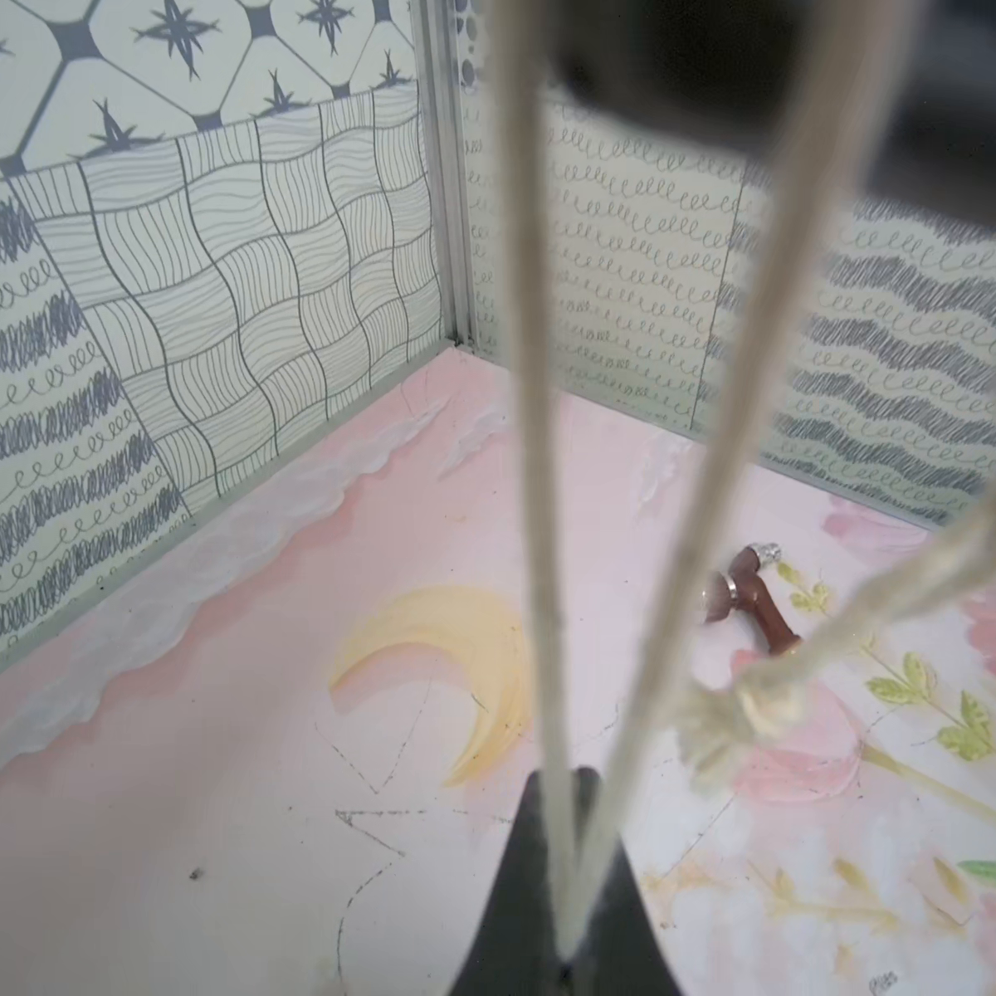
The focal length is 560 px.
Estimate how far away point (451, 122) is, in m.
0.621
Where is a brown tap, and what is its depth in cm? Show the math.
Location: (736, 589)
Edges: (705, 614), (772, 598)
Size in the image = √((772 - 705)² + (614 - 598)²) = 69 px
True size ≈ 5.5 cm
Depth = focal length × true size / size in the image = 560 × 5.5 / 69 = 44.6 cm
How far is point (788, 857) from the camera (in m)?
0.337
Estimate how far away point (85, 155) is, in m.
0.368
